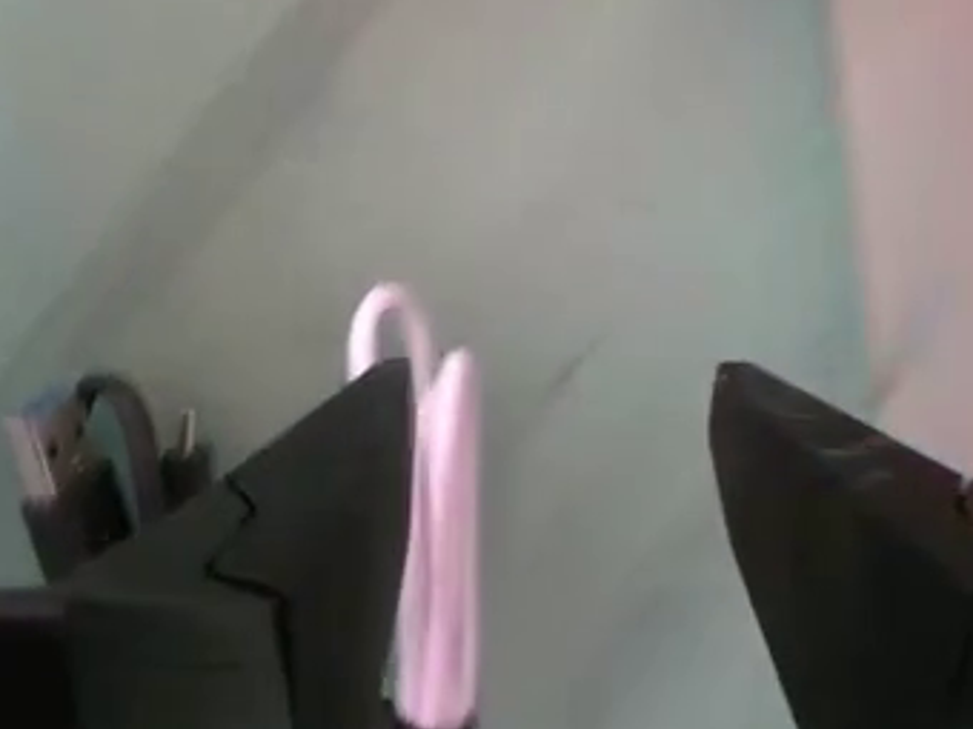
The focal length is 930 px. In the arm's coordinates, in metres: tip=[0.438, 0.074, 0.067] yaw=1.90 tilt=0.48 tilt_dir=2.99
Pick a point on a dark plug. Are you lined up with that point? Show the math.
Dark plug: pixel (70, 455)
Going straight down, the gripper lands at: (477, 374)
Offset right in the picture ~ -0.061 m
Offset up in the picture ~ -0.010 m
Picture right, in the arm's axes = (cos(yaw), sin(yaw)) = (cos(1.90), sin(1.90)) = (-0.323, 0.946)
Picture up, in the arm's axes = (-sin(yaw), cos(yaw)) = (-0.946, -0.323)
Move = offset right * picture right + offset up * picture up = -0.061 * (-0.323, 0.946) + (-0.010) * (-0.946, -0.323) = (0.029, -0.054) m
Goal = tip + move = (0.438, 0.074) + (0.029, -0.054) = (0.467, 0.020) m
Distance to move = sqrt(0.029**2 + (-0.054)**2) = 0.061 m
Lined up (within 0.02 m)? 0.061 >= 0.02, so no
